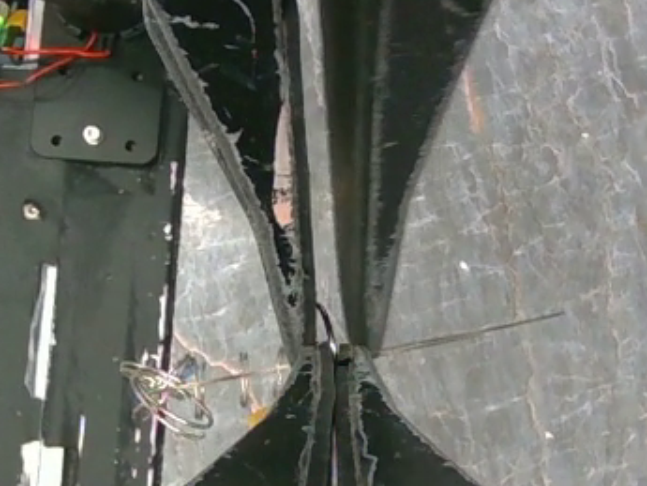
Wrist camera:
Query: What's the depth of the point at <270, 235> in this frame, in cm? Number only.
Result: 13.4
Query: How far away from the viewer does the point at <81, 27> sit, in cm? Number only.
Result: 43.4
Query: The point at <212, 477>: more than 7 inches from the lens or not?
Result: nope
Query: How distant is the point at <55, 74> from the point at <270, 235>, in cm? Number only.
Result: 35.8
